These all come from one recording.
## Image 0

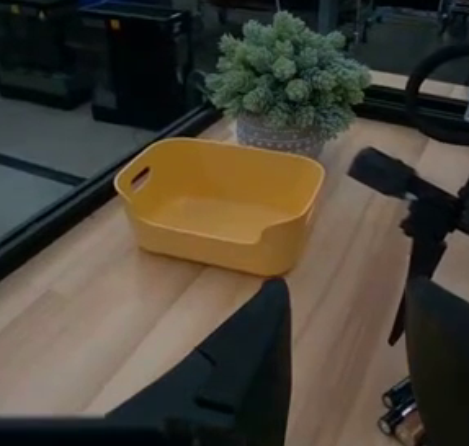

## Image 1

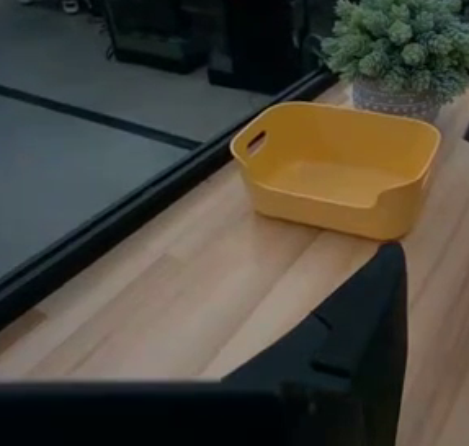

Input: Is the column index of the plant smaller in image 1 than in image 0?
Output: no
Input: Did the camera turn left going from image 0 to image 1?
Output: yes
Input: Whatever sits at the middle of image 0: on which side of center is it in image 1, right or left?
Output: right
